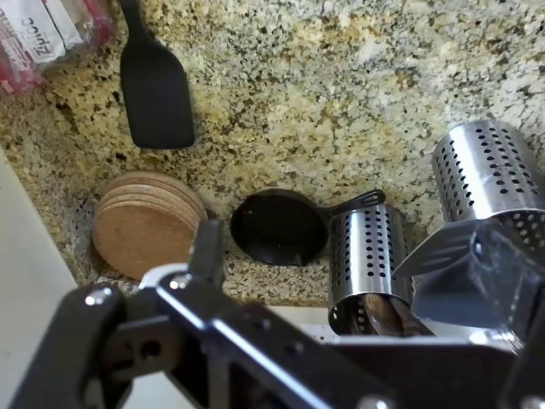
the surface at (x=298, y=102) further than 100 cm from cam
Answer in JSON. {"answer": false}
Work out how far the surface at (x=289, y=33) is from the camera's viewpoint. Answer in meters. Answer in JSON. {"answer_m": 0.569}
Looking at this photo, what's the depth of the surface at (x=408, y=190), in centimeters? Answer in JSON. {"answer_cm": 70.7}
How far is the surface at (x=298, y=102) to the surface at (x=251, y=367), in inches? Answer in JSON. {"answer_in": 22.5}
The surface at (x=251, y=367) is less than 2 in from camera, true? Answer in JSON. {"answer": false}
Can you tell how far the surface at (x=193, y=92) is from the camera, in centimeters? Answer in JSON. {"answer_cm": 63.8}
